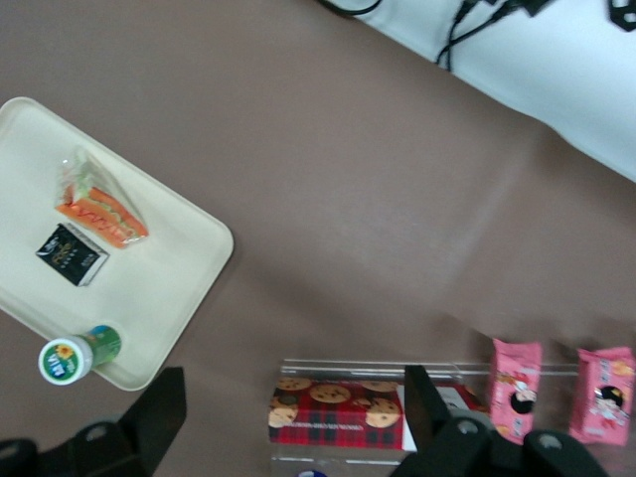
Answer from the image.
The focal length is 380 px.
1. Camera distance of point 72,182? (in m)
0.52
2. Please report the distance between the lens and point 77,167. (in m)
0.53
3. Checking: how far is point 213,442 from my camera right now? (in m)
0.52
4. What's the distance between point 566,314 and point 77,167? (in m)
0.70
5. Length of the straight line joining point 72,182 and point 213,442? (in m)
0.40
